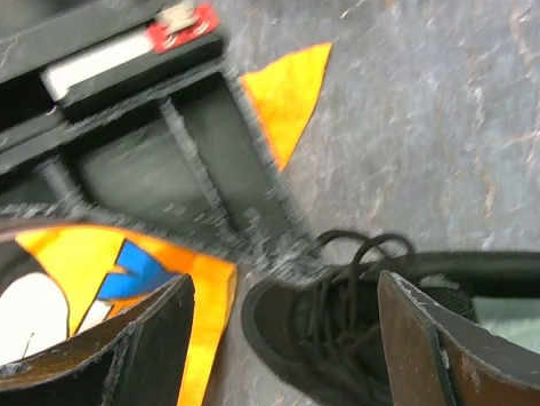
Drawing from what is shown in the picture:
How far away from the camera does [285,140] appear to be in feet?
1.450

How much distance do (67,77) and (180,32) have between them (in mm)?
33

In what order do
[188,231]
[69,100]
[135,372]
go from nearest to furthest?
[135,372] < [69,100] < [188,231]

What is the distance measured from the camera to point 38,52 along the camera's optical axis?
0.120m

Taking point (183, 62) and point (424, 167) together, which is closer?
point (183, 62)

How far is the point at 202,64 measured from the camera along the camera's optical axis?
0.140 metres

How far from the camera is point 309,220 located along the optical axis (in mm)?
392

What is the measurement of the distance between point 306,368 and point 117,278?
0.182 meters

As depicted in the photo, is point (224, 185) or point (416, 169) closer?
point (224, 185)

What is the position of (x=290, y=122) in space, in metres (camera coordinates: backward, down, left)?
(-0.443, -0.078, -0.021)

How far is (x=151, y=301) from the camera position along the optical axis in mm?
119

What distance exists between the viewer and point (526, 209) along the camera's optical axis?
0.280 m

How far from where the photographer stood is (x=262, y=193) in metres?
0.155

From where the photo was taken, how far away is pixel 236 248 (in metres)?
0.152

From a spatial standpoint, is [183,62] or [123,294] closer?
[183,62]

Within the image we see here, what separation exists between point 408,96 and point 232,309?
242 mm

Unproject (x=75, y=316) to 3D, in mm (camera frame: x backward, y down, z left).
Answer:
(-348, 88, 150)

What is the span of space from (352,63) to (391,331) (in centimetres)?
35.6

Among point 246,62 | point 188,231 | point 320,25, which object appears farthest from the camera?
point 246,62

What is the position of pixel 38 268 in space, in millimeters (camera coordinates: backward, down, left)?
(-367, 53, 188)

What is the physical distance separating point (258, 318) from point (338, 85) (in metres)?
0.246

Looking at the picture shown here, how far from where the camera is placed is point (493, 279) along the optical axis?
19.2 centimetres

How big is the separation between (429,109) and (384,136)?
42 millimetres
